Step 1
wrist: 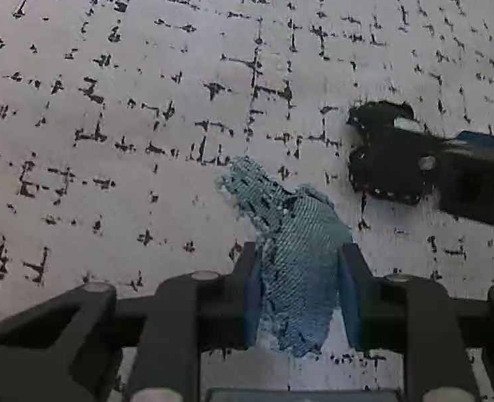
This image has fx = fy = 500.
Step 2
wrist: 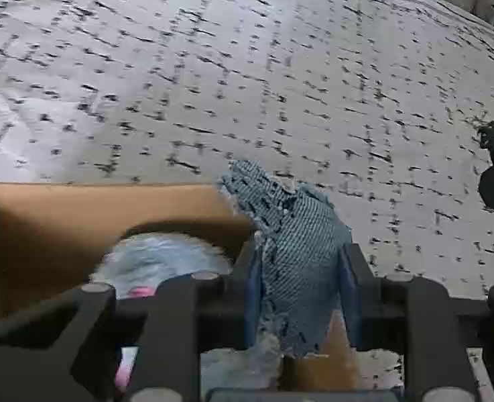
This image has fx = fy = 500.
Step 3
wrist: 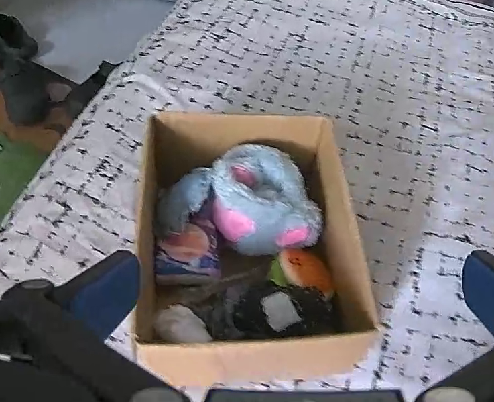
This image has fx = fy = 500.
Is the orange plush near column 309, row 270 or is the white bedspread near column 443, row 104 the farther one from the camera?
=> The white bedspread
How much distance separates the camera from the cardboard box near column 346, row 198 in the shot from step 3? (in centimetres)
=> 36.8 cm
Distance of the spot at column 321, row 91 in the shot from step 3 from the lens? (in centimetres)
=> 59.6 cm
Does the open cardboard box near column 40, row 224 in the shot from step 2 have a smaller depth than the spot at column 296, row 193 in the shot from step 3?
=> Yep
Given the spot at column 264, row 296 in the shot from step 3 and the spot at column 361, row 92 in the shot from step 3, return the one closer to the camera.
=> The spot at column 264, row 296 in the shot from step 3
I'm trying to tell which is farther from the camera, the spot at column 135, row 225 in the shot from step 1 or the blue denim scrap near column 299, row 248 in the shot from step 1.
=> The spot at column 135, row 225 in the shot from step 1
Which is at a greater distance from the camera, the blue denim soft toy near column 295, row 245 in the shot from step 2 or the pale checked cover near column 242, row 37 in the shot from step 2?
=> The pale checked cover
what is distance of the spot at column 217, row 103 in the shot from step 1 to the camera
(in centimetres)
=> 25.3 cm
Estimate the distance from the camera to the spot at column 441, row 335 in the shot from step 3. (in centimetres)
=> 39.7 cm
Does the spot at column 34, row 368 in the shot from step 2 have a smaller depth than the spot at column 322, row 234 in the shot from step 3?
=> Yep
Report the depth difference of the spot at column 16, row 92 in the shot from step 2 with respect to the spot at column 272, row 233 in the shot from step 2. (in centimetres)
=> 19.4 cm
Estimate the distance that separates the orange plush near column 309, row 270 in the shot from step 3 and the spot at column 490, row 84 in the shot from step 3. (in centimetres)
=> 43.9 cm
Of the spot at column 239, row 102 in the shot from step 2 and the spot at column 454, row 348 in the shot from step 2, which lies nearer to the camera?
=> The spot at column 454, row 348 in the shot from step 2
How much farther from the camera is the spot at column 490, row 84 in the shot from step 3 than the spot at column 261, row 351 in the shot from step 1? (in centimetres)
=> 42.9 cm
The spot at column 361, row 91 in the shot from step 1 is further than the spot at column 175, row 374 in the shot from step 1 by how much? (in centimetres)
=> 20.9 cm
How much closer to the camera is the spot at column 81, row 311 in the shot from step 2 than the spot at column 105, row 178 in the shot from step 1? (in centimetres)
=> 13.0 cm
